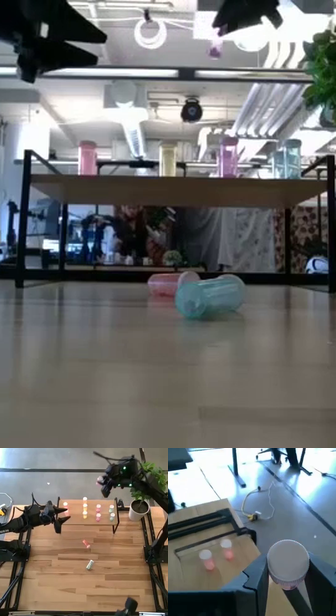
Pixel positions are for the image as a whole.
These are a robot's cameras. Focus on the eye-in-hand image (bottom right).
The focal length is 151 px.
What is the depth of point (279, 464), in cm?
304.5
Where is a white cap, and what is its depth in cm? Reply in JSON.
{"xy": [288, 561], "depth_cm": 9.0}
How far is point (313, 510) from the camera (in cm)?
218.8
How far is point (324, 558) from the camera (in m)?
1.649
